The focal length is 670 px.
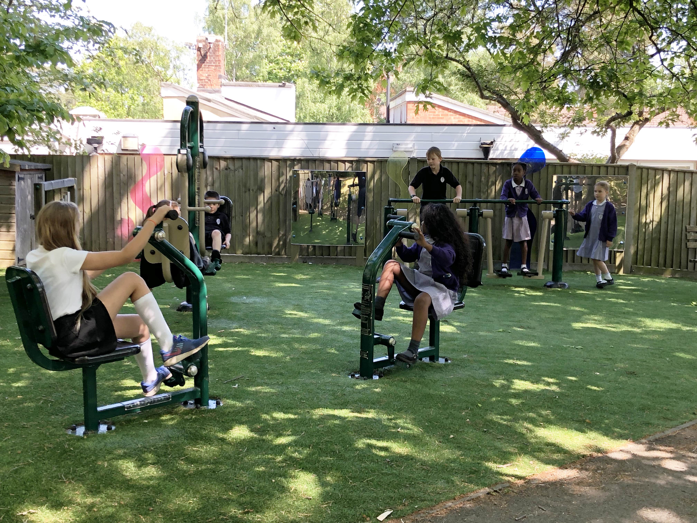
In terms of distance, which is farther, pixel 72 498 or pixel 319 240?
pixel 319 240

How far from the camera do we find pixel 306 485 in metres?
3.32

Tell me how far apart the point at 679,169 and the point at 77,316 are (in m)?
12.0

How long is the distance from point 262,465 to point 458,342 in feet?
11.0

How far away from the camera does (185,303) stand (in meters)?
7.59

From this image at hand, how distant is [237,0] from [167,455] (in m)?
48.7

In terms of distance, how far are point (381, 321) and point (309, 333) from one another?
0.95 meters

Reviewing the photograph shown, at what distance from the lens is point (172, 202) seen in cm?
585

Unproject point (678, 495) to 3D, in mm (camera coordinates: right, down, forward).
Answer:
(1660, 1176, 3395)

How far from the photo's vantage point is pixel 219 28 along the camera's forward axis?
52.6m

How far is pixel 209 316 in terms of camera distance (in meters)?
7.30

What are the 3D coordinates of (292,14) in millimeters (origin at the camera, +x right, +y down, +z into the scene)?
(-855, -3745, 10250)

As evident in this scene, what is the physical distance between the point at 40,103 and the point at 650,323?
717 centimetres

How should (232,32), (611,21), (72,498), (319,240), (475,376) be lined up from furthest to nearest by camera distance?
(232,32) → (319,240) → (611,21) → (475,376) → (72,498)

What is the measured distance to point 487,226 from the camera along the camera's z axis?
32.7 feet

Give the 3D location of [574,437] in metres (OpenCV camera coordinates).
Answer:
(1.37, 1.07, 4.11)

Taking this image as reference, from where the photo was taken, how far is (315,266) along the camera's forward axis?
39.8 feet

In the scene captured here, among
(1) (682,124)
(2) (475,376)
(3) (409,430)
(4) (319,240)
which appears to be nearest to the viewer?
(3) (409,430)

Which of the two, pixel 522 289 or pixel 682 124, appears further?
pixel 682 124

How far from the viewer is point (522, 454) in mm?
3826

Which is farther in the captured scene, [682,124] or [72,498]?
[682,124]

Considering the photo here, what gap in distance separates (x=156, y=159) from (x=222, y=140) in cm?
414

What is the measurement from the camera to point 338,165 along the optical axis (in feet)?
40.9
